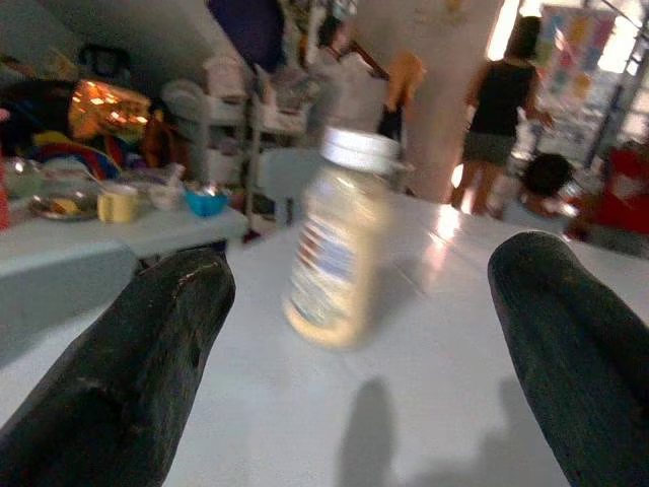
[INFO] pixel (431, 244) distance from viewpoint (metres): 0.535
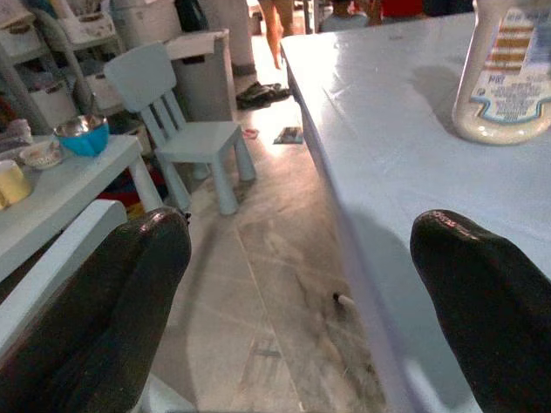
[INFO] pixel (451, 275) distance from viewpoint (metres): 0.082
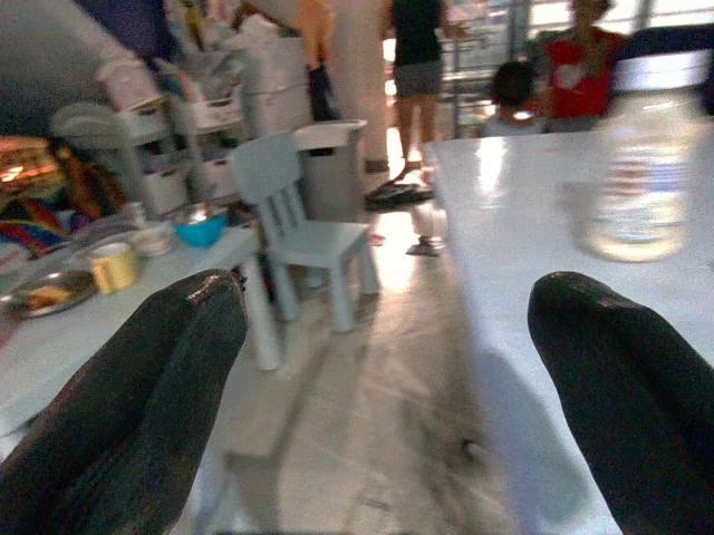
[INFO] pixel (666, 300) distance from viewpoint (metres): 0.285
